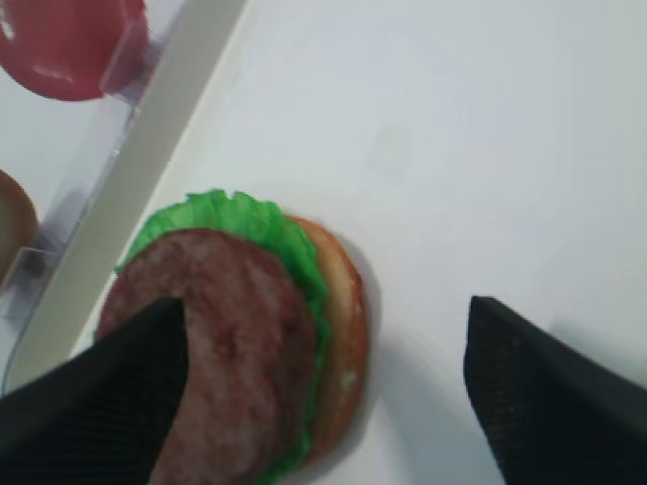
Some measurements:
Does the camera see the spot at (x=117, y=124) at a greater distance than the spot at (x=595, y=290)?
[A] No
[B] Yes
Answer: B
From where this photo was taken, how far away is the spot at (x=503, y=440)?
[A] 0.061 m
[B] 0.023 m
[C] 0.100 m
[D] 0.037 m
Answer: C
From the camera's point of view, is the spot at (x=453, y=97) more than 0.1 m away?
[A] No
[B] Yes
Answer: B
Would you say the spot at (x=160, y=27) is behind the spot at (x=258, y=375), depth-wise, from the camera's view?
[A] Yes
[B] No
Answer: A
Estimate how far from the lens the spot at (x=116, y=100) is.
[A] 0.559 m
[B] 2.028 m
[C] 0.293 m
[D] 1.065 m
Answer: C
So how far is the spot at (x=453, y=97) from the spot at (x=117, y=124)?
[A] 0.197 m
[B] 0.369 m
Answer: A
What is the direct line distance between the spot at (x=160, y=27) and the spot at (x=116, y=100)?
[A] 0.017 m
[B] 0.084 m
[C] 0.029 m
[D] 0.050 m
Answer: D
